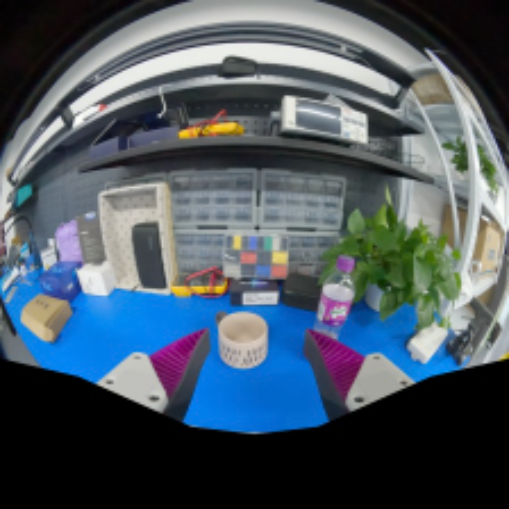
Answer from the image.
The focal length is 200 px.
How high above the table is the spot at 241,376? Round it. about 0 cm
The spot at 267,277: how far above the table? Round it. about 6 cm
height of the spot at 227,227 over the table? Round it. about 20 cm
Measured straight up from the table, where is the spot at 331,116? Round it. about 51 cm
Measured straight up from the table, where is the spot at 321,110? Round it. about 52 cm
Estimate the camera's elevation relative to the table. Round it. about 35 cm
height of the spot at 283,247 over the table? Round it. about 15 cm
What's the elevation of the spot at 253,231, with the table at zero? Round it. about 19 cm
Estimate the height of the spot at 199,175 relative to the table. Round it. about 36 cm
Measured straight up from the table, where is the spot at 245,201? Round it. about 28 cm
